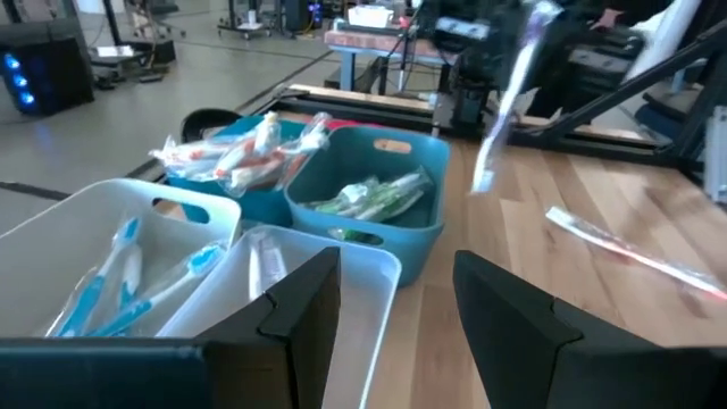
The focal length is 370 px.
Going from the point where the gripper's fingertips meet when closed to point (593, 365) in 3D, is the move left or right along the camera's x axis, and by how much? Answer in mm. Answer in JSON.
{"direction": "right", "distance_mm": 22}

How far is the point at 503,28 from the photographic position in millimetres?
320

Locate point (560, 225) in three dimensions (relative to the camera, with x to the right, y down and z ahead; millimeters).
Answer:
(237, 22, 446)

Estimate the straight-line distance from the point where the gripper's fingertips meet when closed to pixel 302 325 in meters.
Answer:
0.050

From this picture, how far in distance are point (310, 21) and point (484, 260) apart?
5983 millimetres

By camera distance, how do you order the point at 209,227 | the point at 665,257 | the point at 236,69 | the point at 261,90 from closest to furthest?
the point at 209,227
the point at 665,257
the point at 261,90
the point at 236,69

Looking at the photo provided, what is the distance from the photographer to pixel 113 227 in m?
0.314

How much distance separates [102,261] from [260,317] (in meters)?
0.282

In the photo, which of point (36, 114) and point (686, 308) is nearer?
point (686, 308)

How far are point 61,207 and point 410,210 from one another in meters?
0.327

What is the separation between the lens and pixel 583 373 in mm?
53

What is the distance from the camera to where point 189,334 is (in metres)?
0.230

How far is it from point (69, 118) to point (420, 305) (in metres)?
3.345

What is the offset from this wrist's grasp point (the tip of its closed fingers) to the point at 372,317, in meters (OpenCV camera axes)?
(-0.005, 0.073, 0.200)

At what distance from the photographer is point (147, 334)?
0.263 m

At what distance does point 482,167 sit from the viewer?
35.4cm

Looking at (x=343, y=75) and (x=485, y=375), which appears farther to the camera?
(x=343, y=75)

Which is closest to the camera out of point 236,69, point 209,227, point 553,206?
point 209,227

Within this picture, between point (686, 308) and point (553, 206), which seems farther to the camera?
point (553, 206)

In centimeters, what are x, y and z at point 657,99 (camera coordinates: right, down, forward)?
(165.3, -61.4, 206.4)

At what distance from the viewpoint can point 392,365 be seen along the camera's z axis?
27.5cm

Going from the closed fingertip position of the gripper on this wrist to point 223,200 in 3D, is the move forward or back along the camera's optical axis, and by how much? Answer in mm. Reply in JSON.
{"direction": "forward", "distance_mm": 190}

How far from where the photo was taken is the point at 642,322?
0.328 m

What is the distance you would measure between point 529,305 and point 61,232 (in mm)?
337

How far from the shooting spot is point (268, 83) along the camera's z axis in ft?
12.118

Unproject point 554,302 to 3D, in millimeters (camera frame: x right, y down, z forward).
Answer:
(37, 19, 72)

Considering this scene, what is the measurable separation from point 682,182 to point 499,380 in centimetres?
69.6
